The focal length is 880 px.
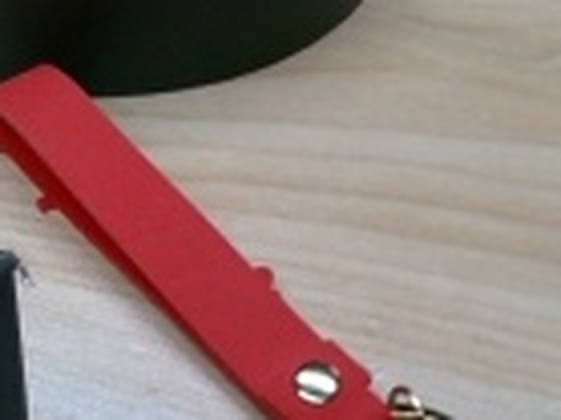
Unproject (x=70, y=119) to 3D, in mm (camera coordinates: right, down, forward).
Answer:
(-41, -18, 175)

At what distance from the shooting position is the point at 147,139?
19.2 cm

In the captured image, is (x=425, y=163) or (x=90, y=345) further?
(x=425, y=163)

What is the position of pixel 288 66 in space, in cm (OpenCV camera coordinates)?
(0.2, -3.4, 21.2)

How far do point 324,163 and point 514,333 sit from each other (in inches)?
2.16

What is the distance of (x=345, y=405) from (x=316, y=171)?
0.062 m

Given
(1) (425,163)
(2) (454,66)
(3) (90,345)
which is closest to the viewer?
(3) (90,345)

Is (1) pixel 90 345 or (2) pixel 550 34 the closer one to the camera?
(1) pixel 90 345

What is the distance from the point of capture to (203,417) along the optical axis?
0.473 feet

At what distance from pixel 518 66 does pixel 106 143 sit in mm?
104

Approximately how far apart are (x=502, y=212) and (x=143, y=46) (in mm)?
84

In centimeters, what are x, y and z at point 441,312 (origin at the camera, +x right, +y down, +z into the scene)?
(3.0, 1.9, 16.2)

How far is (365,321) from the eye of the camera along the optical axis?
6.30 inches

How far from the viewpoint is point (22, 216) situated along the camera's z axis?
0.572 feet

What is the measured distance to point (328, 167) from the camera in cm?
18.8

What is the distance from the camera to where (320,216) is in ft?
0.584

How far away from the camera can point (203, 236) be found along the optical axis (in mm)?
160

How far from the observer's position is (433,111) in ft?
0.665

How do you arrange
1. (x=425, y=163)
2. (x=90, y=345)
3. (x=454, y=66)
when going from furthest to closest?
(x=454, y=66)
(x=425, y=163)
(x=90, y=345)

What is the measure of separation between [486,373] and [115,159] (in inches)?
3.14

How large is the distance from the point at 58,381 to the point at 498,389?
0.076 m

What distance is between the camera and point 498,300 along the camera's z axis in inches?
6.48
